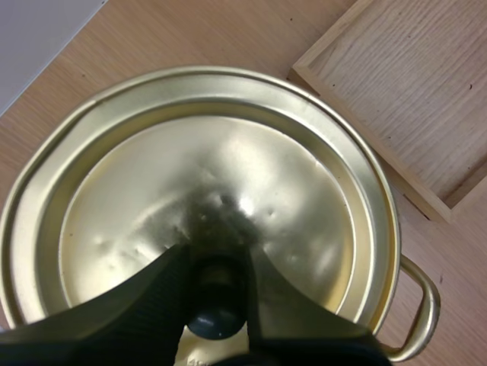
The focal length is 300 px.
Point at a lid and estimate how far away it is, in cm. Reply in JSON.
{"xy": [173, 144], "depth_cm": 11.9}
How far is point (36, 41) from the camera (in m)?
0.241
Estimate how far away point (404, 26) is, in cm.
22.3
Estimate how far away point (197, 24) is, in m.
0.237
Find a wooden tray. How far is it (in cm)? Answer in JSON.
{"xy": [399, 65], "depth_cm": 22.4}
